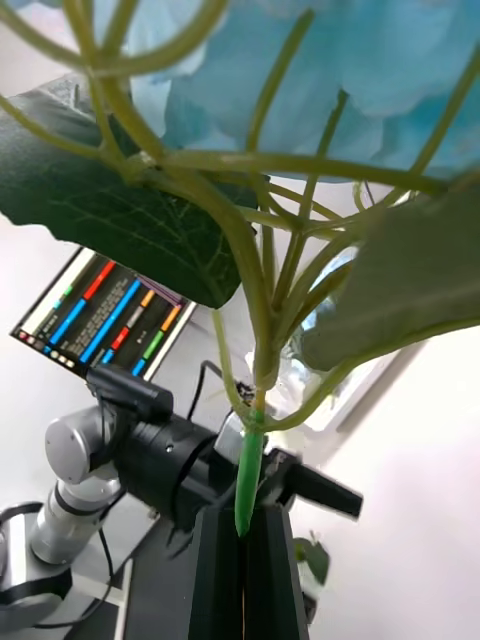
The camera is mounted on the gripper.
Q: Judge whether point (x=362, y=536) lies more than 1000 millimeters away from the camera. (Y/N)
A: N
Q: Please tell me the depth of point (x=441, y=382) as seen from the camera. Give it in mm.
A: ~545 millimeters
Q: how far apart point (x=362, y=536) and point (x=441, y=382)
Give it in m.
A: ~0.234 meters
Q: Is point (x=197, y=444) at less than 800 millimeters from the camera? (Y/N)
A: Y
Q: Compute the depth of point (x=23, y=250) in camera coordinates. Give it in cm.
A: ~189.4 centimeters
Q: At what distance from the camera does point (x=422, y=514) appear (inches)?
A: ~18.2 inches
